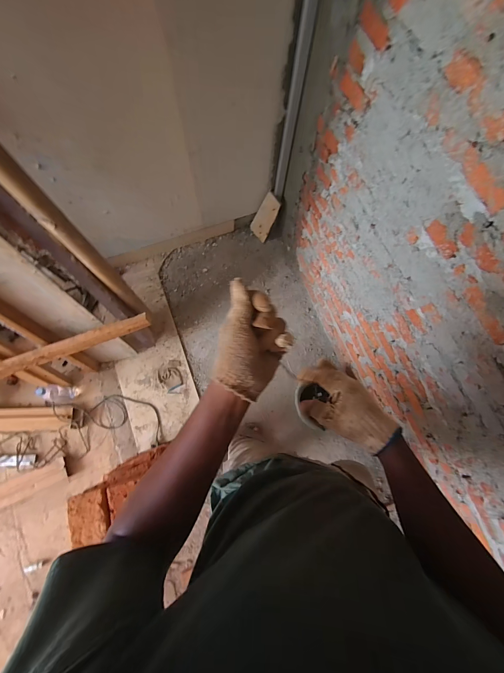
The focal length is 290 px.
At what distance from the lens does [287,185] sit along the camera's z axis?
138.3 centimetres

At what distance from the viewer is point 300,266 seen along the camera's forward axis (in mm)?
1625

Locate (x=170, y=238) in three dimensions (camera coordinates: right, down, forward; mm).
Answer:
(-438, -525, 1570)

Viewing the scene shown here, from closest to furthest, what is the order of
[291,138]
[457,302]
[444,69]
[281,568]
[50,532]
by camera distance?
[281,568] → [444,69] → [457,302] → [291,138] → [50,532]

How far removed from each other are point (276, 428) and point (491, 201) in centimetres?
120.3

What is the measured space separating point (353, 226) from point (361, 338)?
47.4 centimetres

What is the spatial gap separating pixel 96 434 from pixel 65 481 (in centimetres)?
23.0

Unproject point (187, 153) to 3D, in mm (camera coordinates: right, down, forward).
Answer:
(-258, -733, 1172)

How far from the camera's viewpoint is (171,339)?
1559 millimetres

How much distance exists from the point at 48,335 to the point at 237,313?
1078mm

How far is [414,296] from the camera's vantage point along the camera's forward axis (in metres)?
0.845

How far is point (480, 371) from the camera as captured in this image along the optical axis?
0.723 metres

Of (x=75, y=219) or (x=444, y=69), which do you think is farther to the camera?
(x=75, y=219)

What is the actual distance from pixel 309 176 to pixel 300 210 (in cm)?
21.0

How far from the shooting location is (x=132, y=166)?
1159 mm

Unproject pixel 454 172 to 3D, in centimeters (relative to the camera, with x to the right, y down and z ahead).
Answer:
(41.8, -33.9, 60.4)

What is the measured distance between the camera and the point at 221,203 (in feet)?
4.919

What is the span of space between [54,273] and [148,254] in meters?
0.471

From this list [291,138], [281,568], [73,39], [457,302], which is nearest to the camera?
[281,568]

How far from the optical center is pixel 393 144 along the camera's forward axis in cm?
72.1

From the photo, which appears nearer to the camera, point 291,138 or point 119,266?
point 291,138

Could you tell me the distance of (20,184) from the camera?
0.591 m

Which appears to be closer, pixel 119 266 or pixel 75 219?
pixel 75 219
